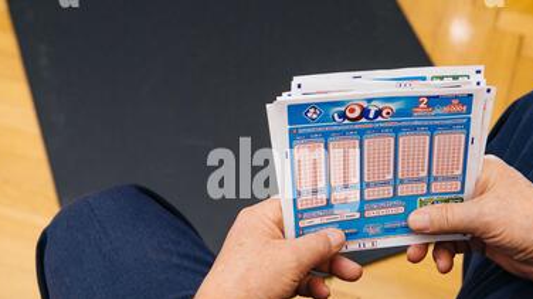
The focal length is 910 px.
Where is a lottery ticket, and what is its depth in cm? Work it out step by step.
Location: (377, 150)
Opposite edges: (278, 182), (491, 111)
Apparent size = √((491 - 278)² + (182 - 111)²) = 225 px
Physical size ≈ 17.5 cm
Distance = focal length · physical size / apparent size = 910 · 17.5 / 225 = 70.8 cm
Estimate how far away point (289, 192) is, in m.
0.709
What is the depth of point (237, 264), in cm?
69.0
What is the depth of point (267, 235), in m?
0.714
